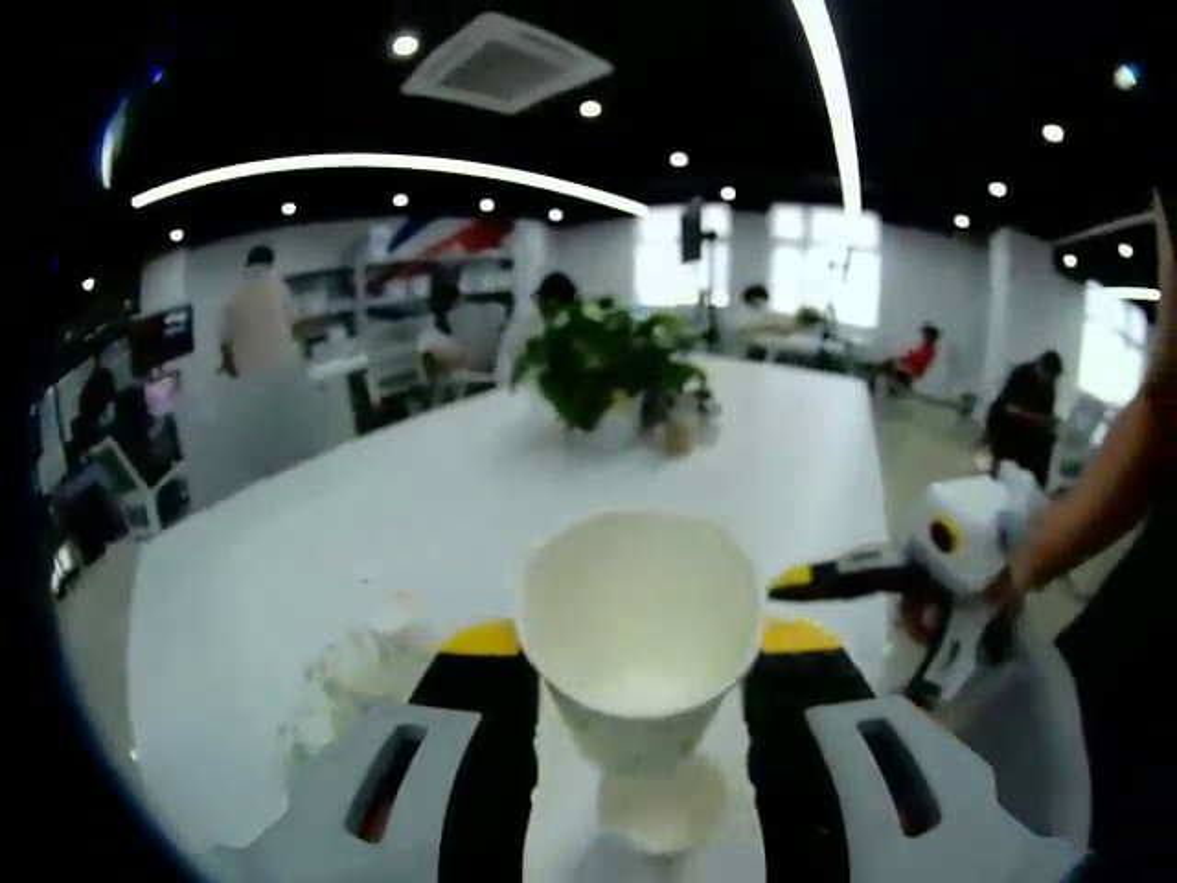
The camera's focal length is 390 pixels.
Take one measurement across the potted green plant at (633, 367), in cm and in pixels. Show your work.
Physical span ~ 37.6 cm
Endpoints: (514, 367), (699, 367)
Apparent span = 699 - 514 = 185 px
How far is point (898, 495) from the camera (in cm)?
214.2
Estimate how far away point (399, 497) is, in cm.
62.6
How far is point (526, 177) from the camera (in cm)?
355.7
